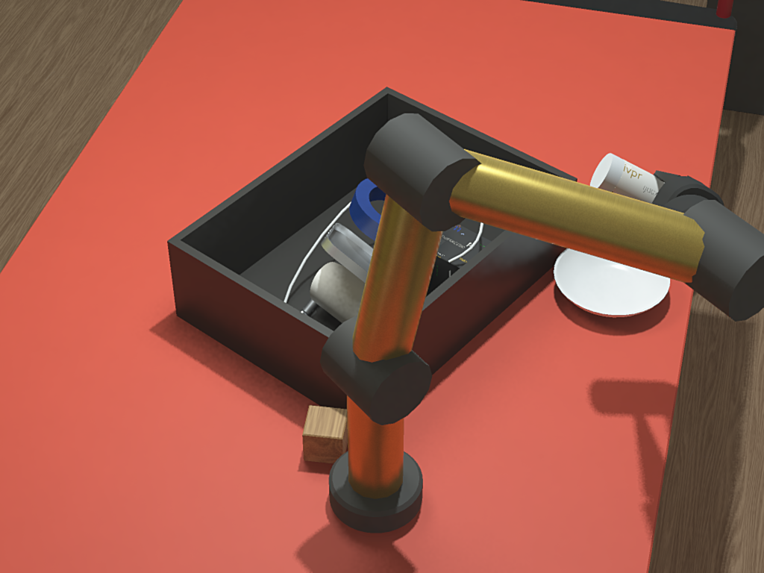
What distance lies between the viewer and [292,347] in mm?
1676

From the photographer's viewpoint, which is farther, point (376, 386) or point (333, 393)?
point (333, 393)

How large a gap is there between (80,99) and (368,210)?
1.847m

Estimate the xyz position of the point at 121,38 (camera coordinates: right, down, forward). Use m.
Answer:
(-0.632, -0.601, 3.626)

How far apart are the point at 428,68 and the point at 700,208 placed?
941mm

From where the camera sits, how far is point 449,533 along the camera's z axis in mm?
1571

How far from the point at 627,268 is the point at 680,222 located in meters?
0.564

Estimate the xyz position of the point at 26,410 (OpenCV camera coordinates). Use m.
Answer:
(-0.403, 0.141, 1.698)

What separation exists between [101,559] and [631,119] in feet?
3.268

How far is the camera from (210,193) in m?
1.984

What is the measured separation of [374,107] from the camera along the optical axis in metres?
1.938

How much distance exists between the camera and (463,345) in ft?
5.817

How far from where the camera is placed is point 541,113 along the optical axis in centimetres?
211.8

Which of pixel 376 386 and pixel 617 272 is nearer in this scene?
pixel 376 386

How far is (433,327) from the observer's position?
1688 mm

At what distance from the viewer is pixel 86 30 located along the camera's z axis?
3.649 m

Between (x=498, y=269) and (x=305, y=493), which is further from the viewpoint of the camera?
(x=498, y=269)
